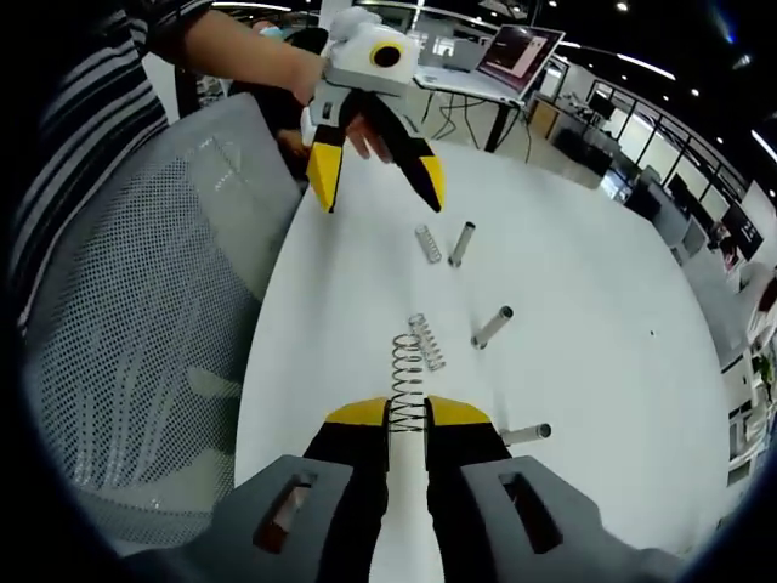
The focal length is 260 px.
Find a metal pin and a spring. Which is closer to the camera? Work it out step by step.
Metal pin: pixel (503, 316), depth ≈ 18.9 cm
Spring: pixel (419, 327), depth ≈ 23.4 cm
Comparison: 18.9 < 23.4
Closer: metal pin
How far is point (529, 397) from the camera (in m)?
0.206
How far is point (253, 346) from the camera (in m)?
0.195
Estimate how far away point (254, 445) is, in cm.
14.7
